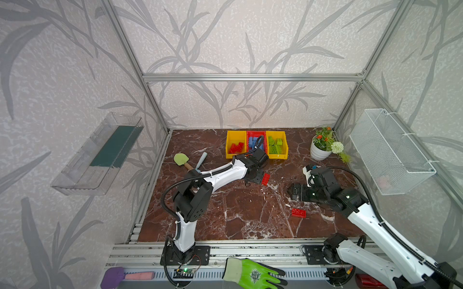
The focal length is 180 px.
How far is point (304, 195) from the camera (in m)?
0.674
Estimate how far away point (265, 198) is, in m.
0.915
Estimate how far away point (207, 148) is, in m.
1.128
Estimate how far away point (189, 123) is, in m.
1.236
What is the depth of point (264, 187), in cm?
95.6
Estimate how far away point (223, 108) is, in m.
1.141
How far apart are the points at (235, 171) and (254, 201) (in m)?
0.373
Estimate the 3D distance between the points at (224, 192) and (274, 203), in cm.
26.4
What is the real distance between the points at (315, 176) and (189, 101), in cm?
85.1
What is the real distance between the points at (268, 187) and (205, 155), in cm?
41.2
